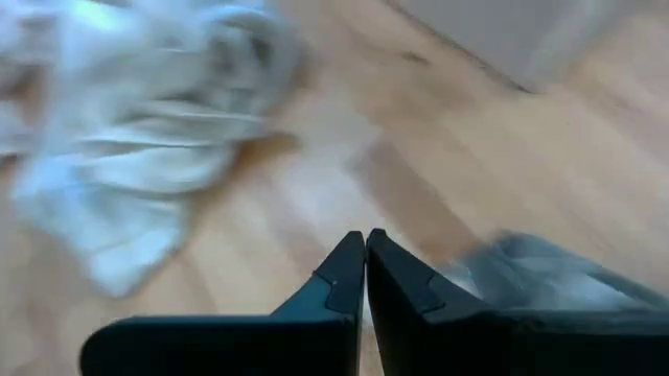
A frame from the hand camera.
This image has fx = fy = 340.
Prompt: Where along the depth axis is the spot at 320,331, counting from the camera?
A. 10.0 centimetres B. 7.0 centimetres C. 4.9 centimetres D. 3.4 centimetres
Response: D

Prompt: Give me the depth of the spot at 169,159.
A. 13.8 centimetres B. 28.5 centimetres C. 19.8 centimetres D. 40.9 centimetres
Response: B

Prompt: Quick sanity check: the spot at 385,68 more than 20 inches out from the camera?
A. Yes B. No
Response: B

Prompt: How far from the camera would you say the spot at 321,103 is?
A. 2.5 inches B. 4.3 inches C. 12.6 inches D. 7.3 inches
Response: C

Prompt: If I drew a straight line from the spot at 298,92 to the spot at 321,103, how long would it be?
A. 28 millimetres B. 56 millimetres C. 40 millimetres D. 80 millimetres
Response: A

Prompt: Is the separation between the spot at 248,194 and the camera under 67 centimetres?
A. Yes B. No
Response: A

